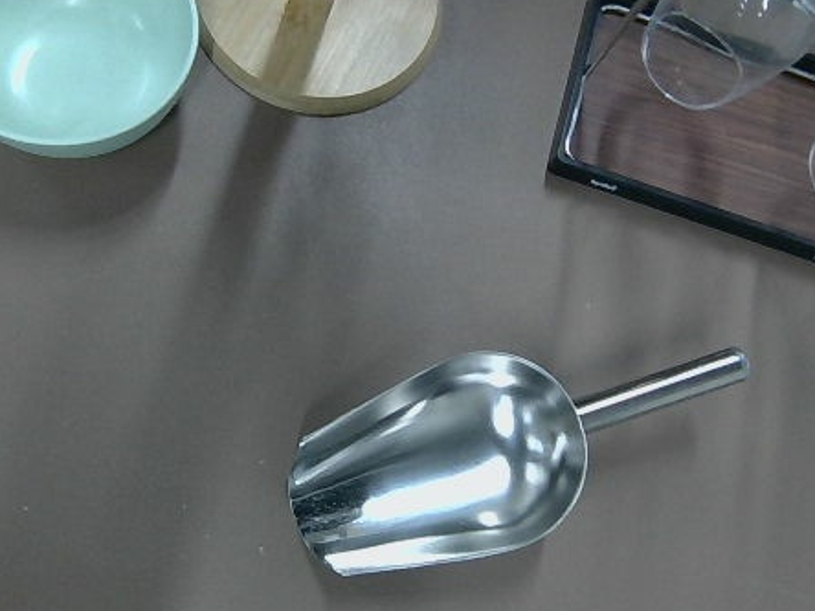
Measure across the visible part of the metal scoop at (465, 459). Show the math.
Physical size ≈ 24.4 cm
Edges: (296, 516), (748, 365)
Size in the image = √((748 − 296)² + (516 − 365)²) = 477 px
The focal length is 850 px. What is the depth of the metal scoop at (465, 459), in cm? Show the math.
Distance from the camera = focal length × physical size ÷ size in the image = 850 × 24.4 ÷ 477 = 43.5 cm
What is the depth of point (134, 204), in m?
0.461
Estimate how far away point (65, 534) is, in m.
0.412
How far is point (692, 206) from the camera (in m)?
0.510
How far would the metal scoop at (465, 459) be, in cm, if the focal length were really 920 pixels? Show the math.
Distance from the camera = focal length × physical size ÷ size in the image = 920 × 24.4 ÷ 477 = 47.1 cm
